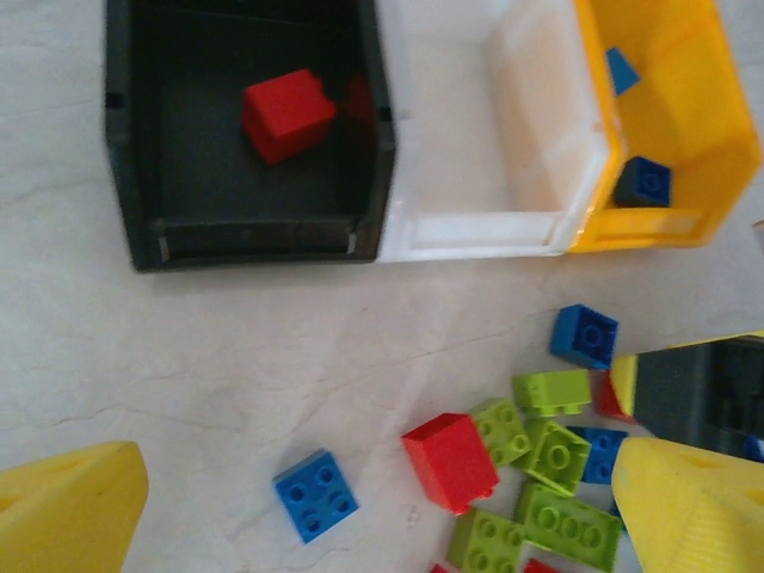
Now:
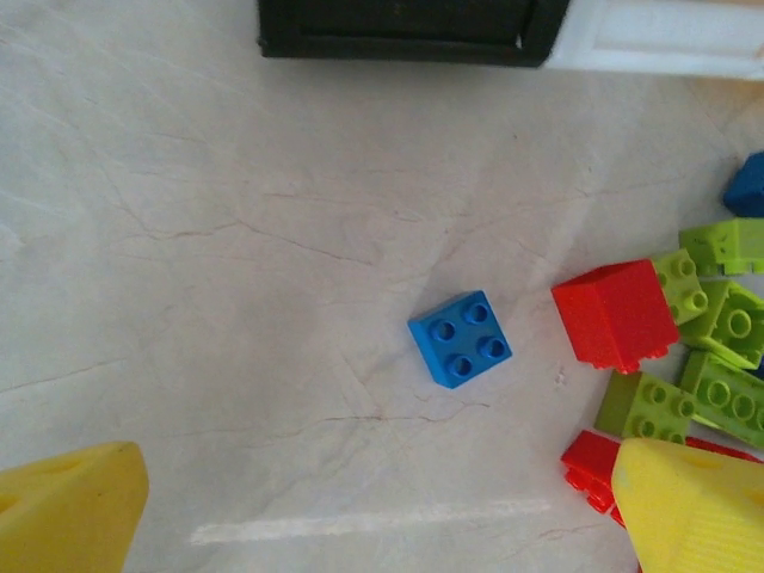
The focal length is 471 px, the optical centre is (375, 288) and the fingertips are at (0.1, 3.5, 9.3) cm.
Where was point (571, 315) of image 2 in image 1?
[416, 461]
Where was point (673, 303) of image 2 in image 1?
[497, 448]
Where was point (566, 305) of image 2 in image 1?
[412, 452]
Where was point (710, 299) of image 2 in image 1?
[532, 438]
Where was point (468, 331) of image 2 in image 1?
[317, 491]
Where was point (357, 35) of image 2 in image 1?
[214, 255]
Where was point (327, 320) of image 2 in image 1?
[197, 485]
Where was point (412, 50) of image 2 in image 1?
[262, 262]
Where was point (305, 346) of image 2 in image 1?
[176, 512]
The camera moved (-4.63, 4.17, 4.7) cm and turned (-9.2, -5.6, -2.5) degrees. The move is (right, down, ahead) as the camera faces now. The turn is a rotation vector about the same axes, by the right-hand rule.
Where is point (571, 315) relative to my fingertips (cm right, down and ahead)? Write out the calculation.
In image 1: (416, 461)
Lens distortion: small
With the camera's turn undone = (416, 461) rotated by (9.2, 5.6, 2.5) degrees = (454, 383)
Parallax in x = 454 − 571 = -117 px
Pixels from centre = 454 − 375 = 79 px
Depth = (focal length × move right − pixels from centre × move ahead) / parallax = (471 × (-4.63) − 79 × 4.7) / (-117) = (-2180.73 − 371.3) / (-117) = -2552.03 / (-117) = 21.8 cm
Right of the camera = (x − centre x) × depth / focal length = (571 − 375) × 21.8 / 471 = 9.1 cm
Down from the camera = (y − centre y) × depth / focal length = (315 − 288) × 21.8 / 471 = 1.2 cm
From the fingertips = (right, down, depth) − fingertips = (9.1, 1.2, 21.8) − (0.1, 3.5, 9.3) = (9.0, -2.3, 12.5) cm
Between the fingers? no
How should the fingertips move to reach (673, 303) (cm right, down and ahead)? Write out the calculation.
In image 1: (497, 448)
Lens distortion: small
With the camera's turn undone = (497, 448) rotated by (9.2, 5.6, 2.5) degrees = (536, 377)
Parallax in x = 536 − 673 = -137 px
Pixels from centre = 536 − 375 = 161 px
Depth = (focal length × move right − pixels from centre × move ahead) / parallax = (471 × (-4.63) − 161 × 4.7) / (-137) = (-2180.73 − 756.7) / (-137) = -2937.43 / (-137) = 21.4 cm
Right of the camera ≈ 13.7 cm
Down from the camera ≈ 0.7 cm
From the fingertips = (right, down, depth) − fingertips = (13.7, 0.7, 21.4) − (0.1, 3.5, 9.3) = (13.6, -2.8, 12.1) cm
Between the fingers? no
